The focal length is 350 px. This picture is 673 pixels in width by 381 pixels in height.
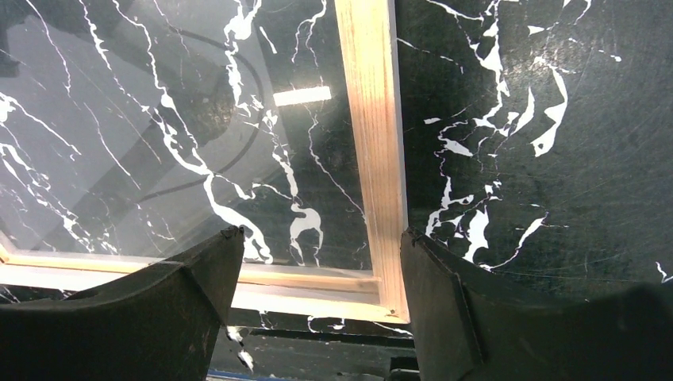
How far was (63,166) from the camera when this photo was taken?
21.0 cm

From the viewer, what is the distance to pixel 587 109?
126mm

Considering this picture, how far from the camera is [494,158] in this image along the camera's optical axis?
5.68 inches

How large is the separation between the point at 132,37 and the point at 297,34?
0.255 feet

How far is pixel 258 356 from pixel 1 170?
22.9 cm

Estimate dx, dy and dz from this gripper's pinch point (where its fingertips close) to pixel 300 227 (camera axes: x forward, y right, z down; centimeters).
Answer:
(4.3, -1.3, 0.1)

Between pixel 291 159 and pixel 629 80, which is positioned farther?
pixel 291 159

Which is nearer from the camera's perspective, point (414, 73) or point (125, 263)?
point (414, 73)

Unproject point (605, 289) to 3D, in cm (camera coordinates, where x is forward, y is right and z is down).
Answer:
(16.8, 13.2, 4.7)

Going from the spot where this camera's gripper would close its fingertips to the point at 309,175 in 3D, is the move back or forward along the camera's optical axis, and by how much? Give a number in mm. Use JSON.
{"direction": "forward", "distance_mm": 22}

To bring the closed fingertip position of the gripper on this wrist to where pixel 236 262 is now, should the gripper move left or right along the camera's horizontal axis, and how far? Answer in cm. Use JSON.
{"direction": "left", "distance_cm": 3.2}

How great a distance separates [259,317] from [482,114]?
205 mm

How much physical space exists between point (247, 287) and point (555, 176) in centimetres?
17.2

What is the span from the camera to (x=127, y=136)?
18.5 centimetres

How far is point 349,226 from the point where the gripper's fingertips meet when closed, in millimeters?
37

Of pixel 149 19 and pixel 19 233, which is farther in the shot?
pixel 19 233

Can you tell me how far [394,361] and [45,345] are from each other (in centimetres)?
23.6

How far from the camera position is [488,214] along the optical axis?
16.0 cm

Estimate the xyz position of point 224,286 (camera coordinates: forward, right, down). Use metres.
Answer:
(0.122, -0.040, 0.033)

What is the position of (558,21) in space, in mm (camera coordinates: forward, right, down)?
(113, 73, -57)

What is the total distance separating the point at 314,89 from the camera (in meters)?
0.146

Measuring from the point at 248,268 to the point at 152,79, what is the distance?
12.1 cm

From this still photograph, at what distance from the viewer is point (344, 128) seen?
0.153 metres

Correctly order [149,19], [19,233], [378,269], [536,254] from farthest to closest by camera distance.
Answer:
1. [19,233]
2. [378,269]
3. [536,254]
4. [149,19]

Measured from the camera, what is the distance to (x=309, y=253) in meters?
0.202

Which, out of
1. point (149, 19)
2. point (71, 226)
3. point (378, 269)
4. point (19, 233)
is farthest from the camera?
point (19, 233)

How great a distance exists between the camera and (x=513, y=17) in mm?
115
